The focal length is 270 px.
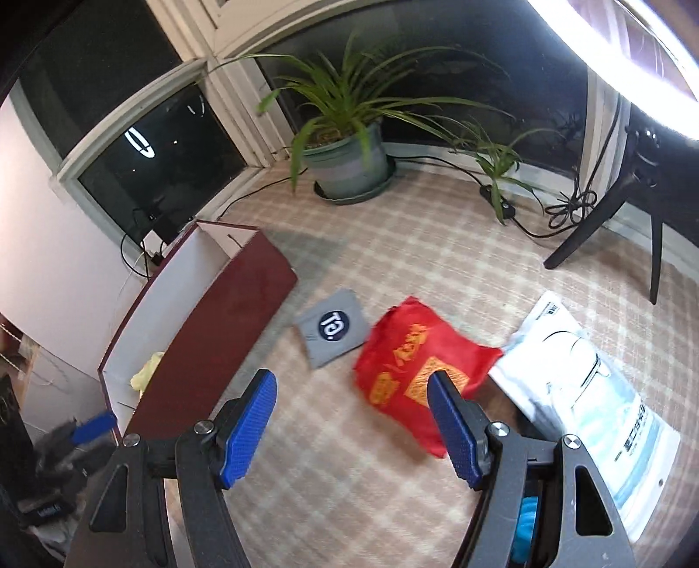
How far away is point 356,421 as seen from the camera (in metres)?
0.239

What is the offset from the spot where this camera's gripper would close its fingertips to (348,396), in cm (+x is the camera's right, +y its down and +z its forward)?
(-0.3, 5.5, 12.6)

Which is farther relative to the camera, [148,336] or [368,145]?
[148,336]

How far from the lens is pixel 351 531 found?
17.9 centimetres

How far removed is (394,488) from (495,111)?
17.63 inches

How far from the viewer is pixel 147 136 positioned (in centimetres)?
38.5

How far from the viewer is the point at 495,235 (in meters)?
0.299

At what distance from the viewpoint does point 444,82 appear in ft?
0.914

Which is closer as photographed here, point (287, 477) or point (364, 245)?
point (287, 477)

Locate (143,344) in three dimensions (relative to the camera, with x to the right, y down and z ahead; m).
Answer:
(-0.341, 0.068, 0.346)

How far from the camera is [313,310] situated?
0.317m

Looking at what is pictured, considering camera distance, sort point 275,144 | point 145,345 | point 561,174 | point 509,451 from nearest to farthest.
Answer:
point 509,451 → point 561,174 → point 145,345 → point 275,144

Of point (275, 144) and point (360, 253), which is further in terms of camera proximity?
point (275, 144)

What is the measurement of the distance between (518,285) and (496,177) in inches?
5.70

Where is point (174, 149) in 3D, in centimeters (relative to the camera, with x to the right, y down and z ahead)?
(-41.4, -36.1, 45.7)

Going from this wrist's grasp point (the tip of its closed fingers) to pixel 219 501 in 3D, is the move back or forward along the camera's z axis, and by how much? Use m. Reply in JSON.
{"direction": "back", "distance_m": 0.085}

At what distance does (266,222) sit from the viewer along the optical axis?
1.576 ft

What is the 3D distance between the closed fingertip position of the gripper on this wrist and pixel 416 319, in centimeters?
11.4

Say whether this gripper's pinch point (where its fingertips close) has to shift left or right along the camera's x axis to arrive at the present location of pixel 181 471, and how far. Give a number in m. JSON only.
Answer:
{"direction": "left", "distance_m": 0.045}

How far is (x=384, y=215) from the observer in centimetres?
38.1

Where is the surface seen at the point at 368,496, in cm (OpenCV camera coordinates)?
(1.6, 17.1, 19.6)

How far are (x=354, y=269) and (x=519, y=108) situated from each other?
0.337m

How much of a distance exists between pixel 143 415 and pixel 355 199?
0.416 m

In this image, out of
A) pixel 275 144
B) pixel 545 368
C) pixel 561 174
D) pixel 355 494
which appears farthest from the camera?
pixel 275 144

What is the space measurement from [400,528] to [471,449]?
0.607ft

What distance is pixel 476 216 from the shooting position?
1.066 ft

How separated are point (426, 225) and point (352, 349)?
0.193 meters
